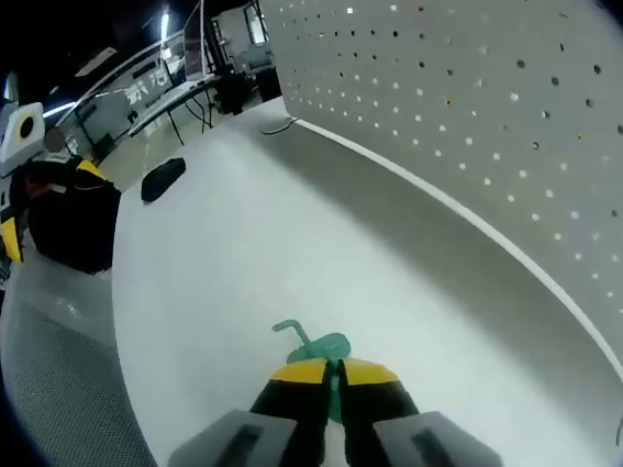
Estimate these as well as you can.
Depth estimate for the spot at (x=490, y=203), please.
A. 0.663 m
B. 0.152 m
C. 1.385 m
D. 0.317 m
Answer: B.
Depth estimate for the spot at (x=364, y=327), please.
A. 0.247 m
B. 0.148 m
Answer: B.
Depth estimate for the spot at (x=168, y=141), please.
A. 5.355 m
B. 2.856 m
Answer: B.
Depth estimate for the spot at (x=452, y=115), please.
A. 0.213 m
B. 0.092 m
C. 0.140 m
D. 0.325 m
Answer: C.
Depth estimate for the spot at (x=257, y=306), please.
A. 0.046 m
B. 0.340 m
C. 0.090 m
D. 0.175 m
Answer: D.
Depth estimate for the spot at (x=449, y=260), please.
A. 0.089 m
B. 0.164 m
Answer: B.
